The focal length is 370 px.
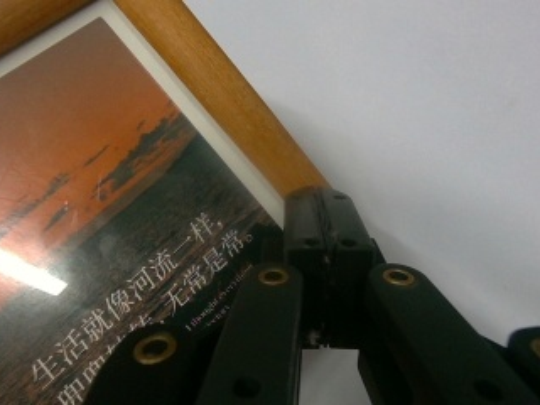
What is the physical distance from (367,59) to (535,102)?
0.253 ft

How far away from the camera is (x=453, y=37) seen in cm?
18.1

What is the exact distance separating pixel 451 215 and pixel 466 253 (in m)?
0.016

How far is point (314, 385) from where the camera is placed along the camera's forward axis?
0.108 metres

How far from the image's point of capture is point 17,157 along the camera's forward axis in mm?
94

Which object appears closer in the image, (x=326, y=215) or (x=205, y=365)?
(x=205, y=365)

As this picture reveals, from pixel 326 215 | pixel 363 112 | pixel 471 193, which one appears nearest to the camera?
pixel 326 215

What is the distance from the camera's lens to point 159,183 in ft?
0.324

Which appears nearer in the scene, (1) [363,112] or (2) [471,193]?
(2) [471,193]

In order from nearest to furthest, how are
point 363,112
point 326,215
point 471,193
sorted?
point 326,215
point 471,193
point 363,112

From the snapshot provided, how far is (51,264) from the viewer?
92 mm

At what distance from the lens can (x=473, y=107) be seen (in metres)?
0.160

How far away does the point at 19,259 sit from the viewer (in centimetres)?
9.1

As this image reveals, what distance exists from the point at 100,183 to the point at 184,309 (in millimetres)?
40

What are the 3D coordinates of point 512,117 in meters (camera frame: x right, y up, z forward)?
(0.105, 0.037, 0.155)

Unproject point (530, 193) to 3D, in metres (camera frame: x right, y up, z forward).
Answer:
(0.100, 0.004, 0.138)

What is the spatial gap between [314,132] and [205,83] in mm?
69

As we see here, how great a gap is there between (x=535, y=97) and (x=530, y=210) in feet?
0.194

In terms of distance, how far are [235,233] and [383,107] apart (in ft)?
0.336

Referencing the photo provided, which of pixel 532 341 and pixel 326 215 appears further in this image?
pixel 326 215

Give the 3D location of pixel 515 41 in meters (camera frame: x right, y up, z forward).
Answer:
(0.121, 0.079, 0.176)

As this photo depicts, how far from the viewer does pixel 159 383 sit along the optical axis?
0.165ft

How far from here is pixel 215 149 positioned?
0.105 m
